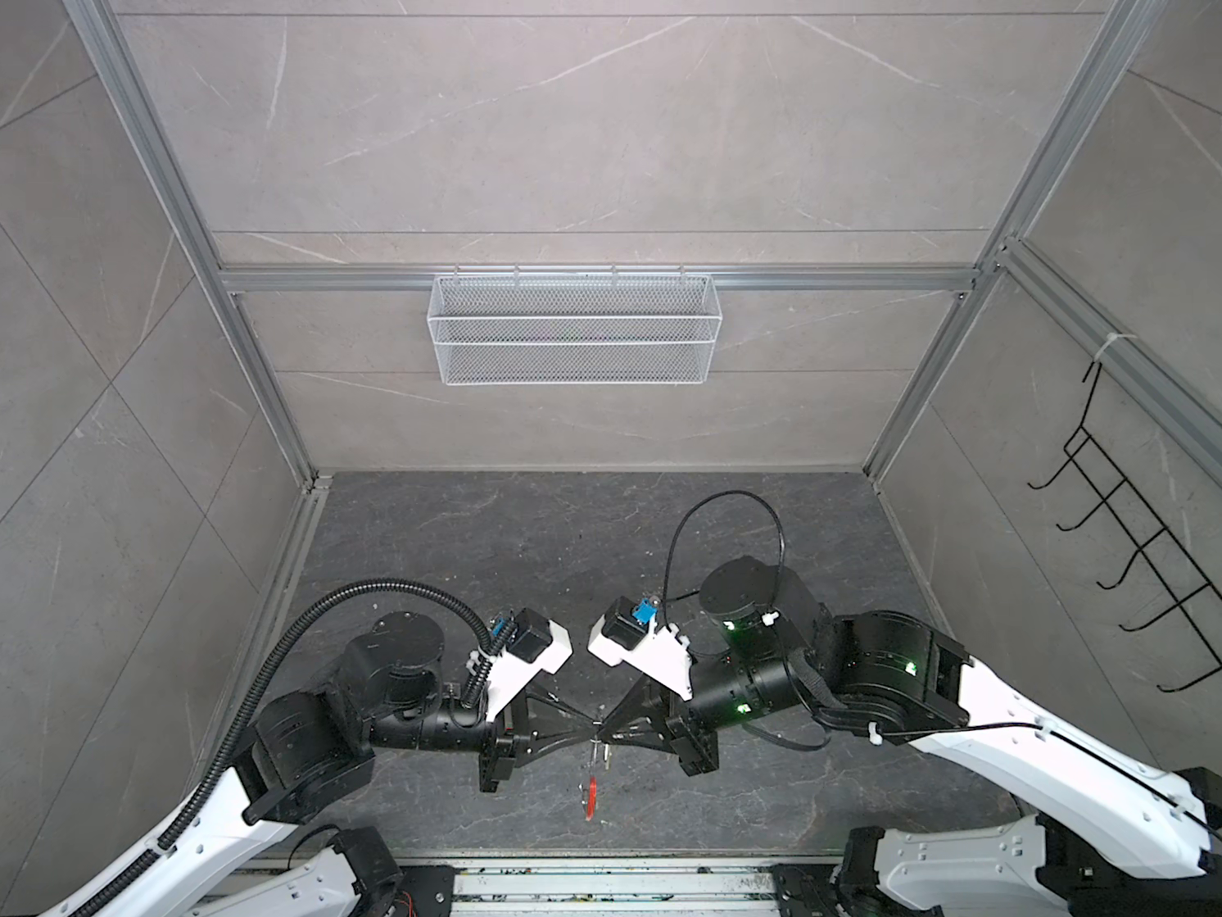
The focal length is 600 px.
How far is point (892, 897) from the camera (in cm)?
62.1
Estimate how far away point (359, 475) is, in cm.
122.3
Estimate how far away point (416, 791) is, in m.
0.837
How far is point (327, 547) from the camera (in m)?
1.116
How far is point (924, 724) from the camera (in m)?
0.397
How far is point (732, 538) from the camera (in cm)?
112.4
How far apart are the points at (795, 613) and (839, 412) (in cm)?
89.0
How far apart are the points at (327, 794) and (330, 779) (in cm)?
1.6
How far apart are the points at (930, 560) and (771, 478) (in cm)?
32.4
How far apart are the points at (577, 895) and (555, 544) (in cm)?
56.1
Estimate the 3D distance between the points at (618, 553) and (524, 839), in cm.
50.0
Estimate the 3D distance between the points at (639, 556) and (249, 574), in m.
0.698
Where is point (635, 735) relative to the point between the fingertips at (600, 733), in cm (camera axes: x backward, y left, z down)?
1.5, -3.1, -0.3
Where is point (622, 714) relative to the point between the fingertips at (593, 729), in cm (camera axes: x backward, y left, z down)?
2.6, -2.4, -2.2
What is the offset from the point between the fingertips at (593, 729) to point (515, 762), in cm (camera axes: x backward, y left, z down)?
2.3, 6.9, 2.1
